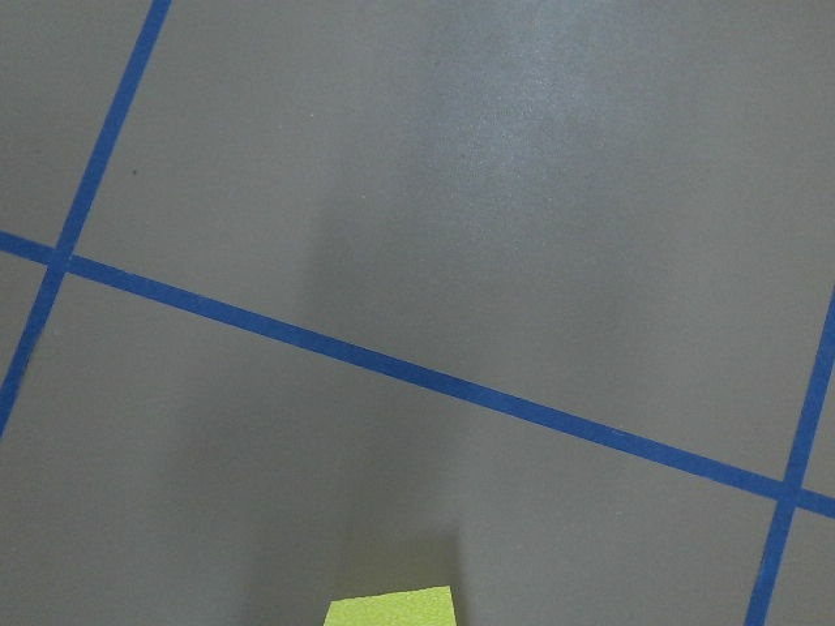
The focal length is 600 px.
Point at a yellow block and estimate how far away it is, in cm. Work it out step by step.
Location: (427, 607)
Endpoints: (330, 606), (452, 606)
Apparent size = 452 - 330 = 122 px
True size ~ 6.2 cm
Depth = focal length * true size / apparent size = 600 * 6.2 / 122 = 30.5 cm
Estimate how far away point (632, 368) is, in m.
0.316
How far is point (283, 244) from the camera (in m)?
0.319
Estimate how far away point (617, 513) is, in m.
0.309
